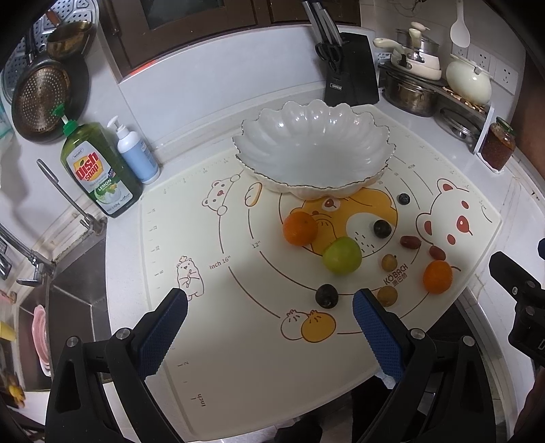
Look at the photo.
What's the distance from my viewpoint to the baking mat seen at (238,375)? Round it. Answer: It's roughly 21 cm from the lens.
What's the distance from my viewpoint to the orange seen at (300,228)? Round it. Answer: It's roughly 26 cm from the lens.
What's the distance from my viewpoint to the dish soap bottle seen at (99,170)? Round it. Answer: It's roughly 30 cm from the lens.
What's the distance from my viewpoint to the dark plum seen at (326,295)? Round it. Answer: It's roughly 23 cm from the lens.
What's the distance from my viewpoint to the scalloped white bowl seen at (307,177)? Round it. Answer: It's roughly 35 cm from the lens.
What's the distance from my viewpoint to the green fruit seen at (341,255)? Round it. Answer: It's roughly 23 cm from the lens.
